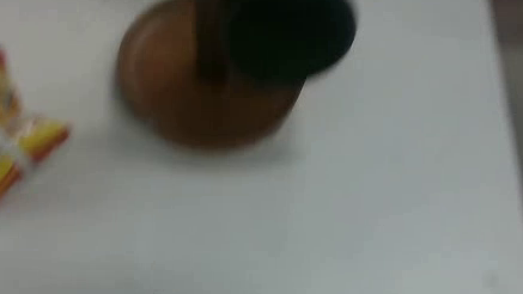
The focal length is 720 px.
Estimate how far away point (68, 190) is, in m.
0.54
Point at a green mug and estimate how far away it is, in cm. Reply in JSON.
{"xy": [290, 29], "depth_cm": 48.6}
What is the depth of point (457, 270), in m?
0.52
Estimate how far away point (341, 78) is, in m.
0.60
